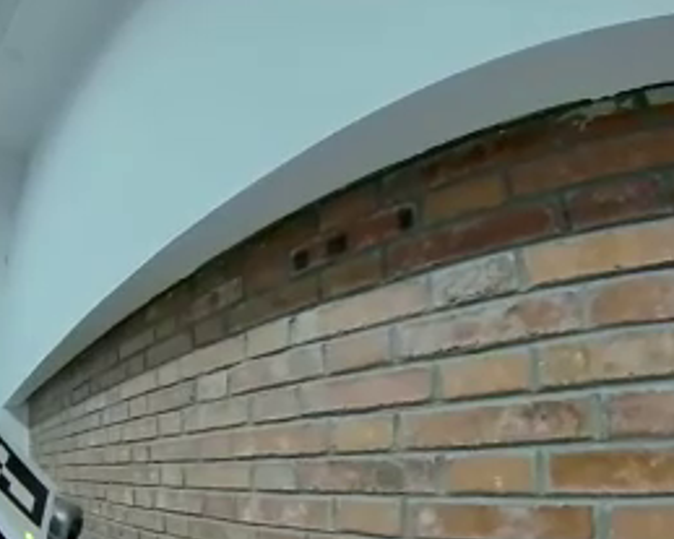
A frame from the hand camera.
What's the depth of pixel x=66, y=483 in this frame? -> 126.1 cm.
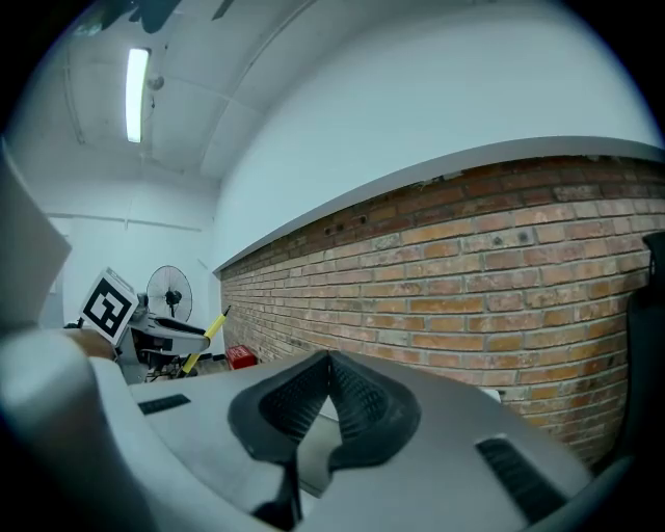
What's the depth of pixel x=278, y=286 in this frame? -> 96.8 cm.
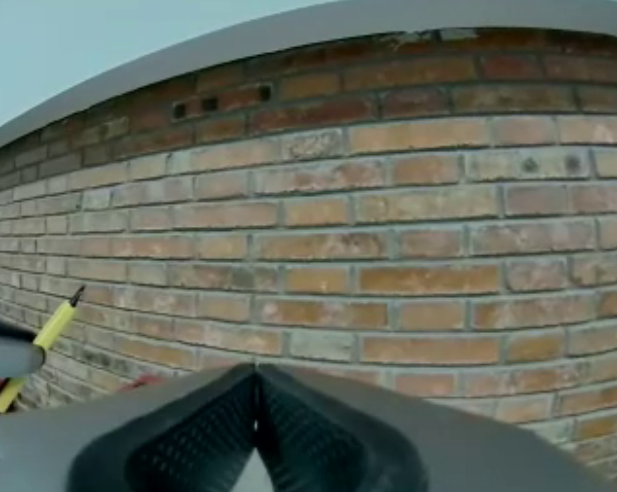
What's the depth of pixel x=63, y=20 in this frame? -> 41.7 cm.
